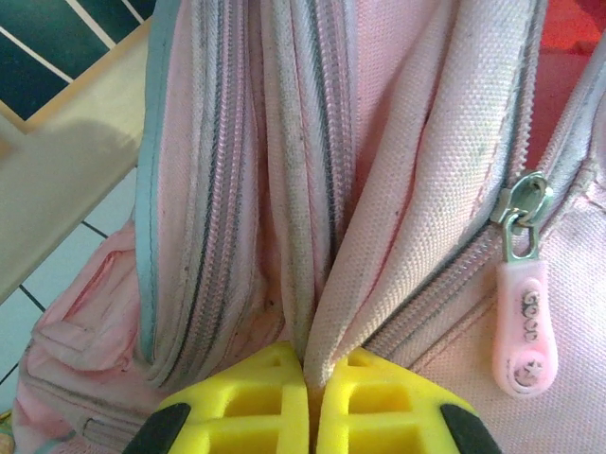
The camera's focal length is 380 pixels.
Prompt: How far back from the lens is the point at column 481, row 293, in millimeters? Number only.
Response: 75

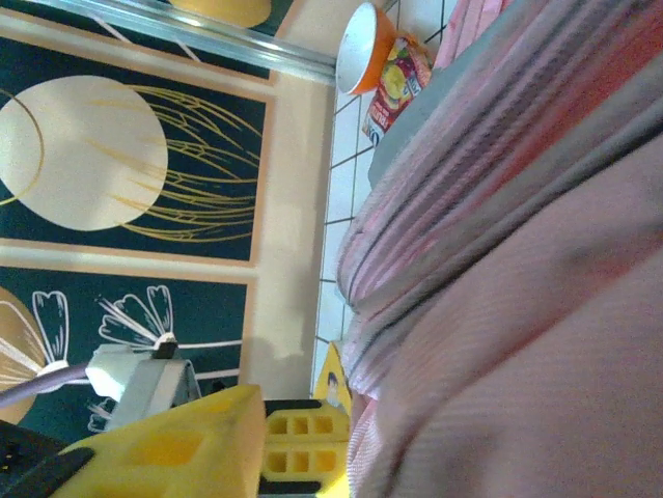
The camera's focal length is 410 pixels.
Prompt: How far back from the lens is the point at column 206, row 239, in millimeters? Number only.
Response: 740

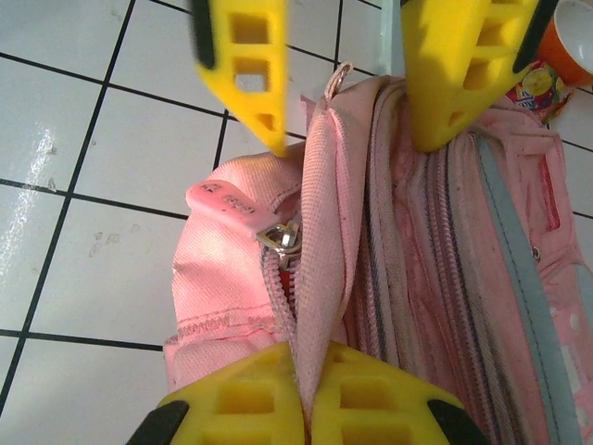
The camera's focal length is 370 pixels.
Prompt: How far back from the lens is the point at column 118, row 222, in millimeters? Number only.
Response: 273

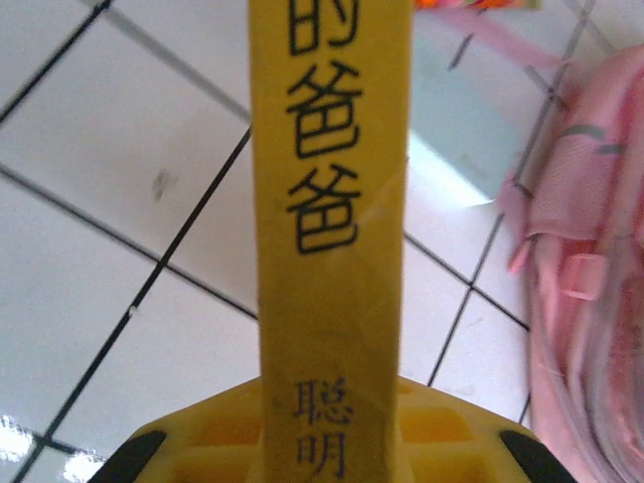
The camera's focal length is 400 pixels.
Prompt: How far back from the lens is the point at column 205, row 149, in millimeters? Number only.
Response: 231

